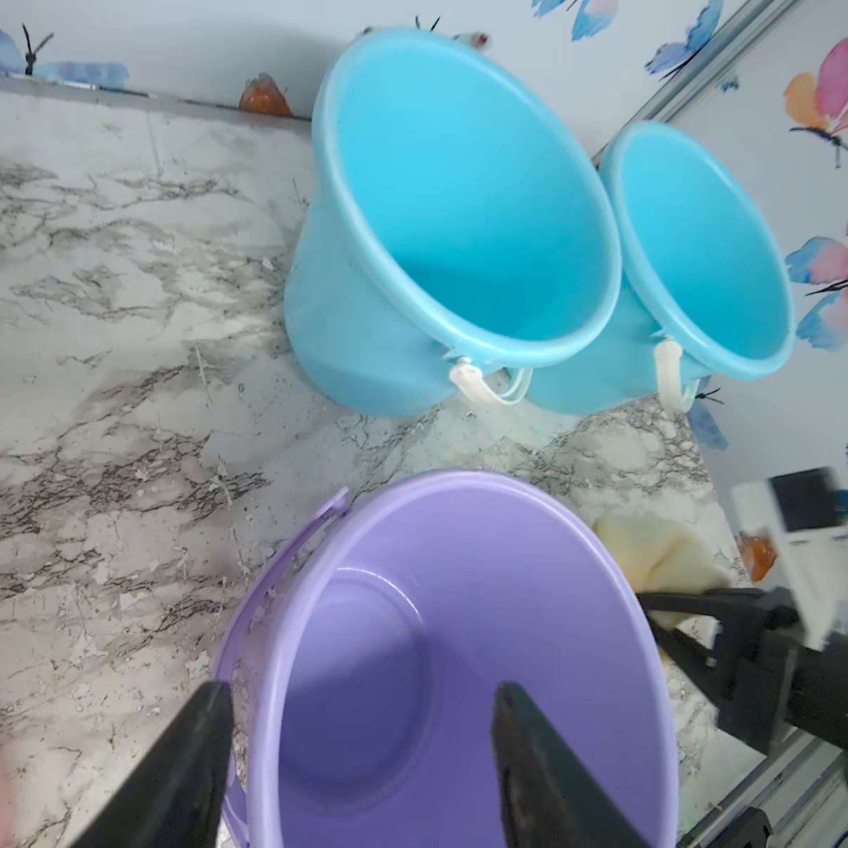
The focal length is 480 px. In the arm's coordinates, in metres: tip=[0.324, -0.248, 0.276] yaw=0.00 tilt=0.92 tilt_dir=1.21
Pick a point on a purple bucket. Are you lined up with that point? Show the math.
Purple bucket: at (458, 587)
Spot straight below the gripper: (193, 652)
Error right in the image: about 0.156 m
Error up in the image: about 0.037 m
Image right, in the arm's axes = (cos(yaw), sin(yaw)) = (cos(0.00), sin(0.00)) = (1.000, 0.000)
Image up, in the arm's axes = (-sin(yaw), cos(yaw)) = (0.000, 1.000)
Move = error right * image right + error up * image up = 0.156 * (1.000, 0.000) + 0.037 * (0.000, 1.000) = (0.156, 0.037) m
Target = tip + move = (0.324, -0.248) + (0.156, 0.037) = (0.480, -0.211) m
Distance to move = sqrt(0.156^2 + 0.037^2) = 0.160 m
Lined up (within 0.02 m)? 0.160 >= 0.02, so no
